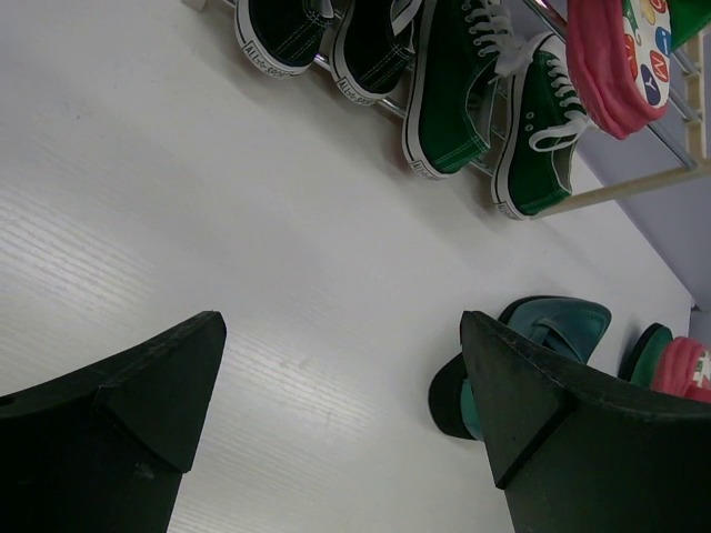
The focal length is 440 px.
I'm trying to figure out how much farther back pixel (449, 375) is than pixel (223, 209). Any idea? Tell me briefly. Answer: Pixel (449, 375) sits deeper in the scene than pixel (223, 209), by 90 millimeters.
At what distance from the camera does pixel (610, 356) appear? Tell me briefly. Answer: Pixel (610, 356) sits 650 millimeters from the camera.
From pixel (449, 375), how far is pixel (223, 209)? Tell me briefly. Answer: Taking depth into account, pixel (449, 375) and pixel (223, 209) are 266 millimeters apart.
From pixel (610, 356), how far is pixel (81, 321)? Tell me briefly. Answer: From pixel (610, 356) to pixel (81, 321) it is 678 millimeters.
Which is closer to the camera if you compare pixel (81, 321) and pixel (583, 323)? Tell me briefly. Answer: Of pixel (583, 323) and pixel (81, 321), the one nearer the lens is pixel (81, 321).
